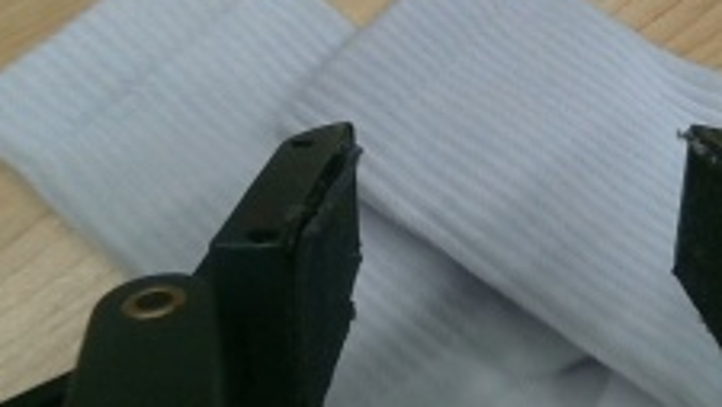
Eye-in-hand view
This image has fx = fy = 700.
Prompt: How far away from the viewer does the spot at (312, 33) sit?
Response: 161 millimetres

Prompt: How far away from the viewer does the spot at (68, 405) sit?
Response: 59 millimetres

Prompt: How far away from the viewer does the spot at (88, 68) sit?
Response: 158 millimetres

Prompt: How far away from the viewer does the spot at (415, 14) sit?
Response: 156 millimetres

